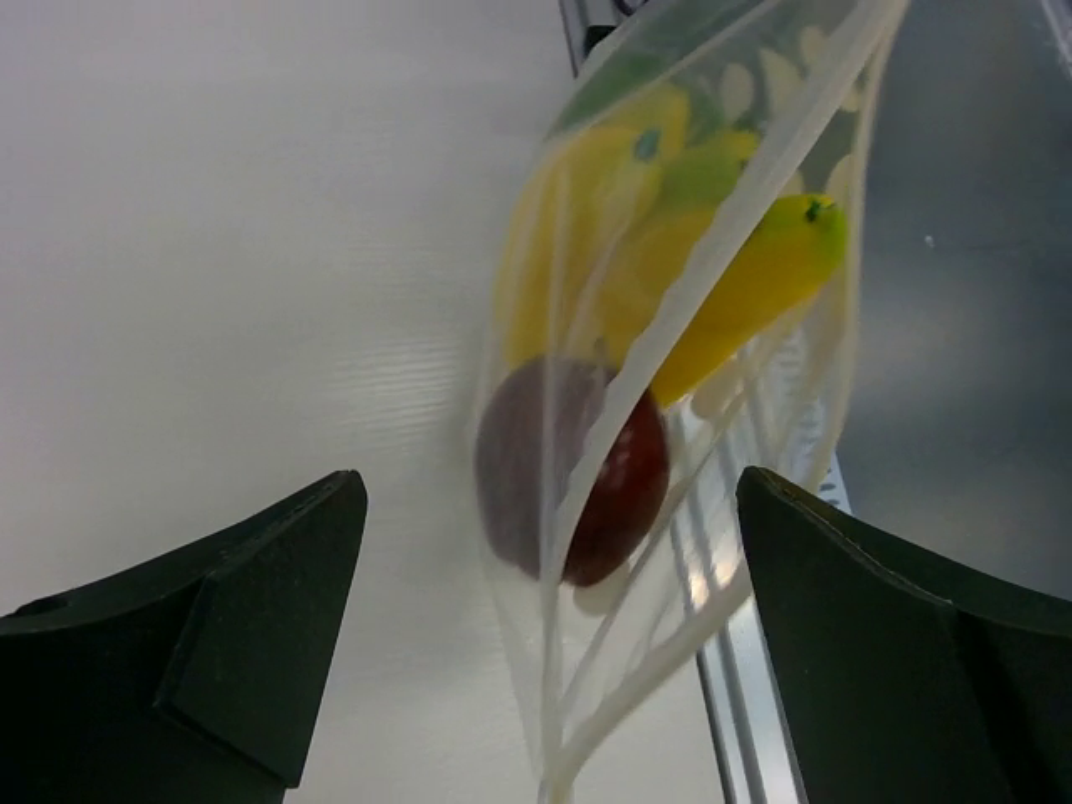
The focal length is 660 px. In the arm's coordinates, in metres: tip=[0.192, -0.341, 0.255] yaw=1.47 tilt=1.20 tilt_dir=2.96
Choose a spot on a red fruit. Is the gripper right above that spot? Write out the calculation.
Red fruit: at (627, 494)
Spot straight below the gripper: (467, 566)
Offset right in the image ~ 0.042 m
Offset up in the image ~ 0.012 m
Image right, in the arm's axes = (cos(yaw), sin(yaw)) = (cos(1.47), sin(1.47)) = (0.101, 0.995)
Image up, in the arm's axes = (-sin(yaw), cos(yaw)) = (-0.995, 0.101)
Move = offset right * image right + offset up * image up = 0.042 * (0.101, 0.995) + 0.012 * (-0.995, 0.101) = (-0.008, 0.043) m
New position = tip + move = (0.192, -0.341) + (-0.008, 0.043) = (0.184, -0.298) m
Distance to move = sqrt((-0.008)**2 + 0.043**2) = 0.044 m
Lined up (within 0.02 m)? 0.044 >= 0.02, so no
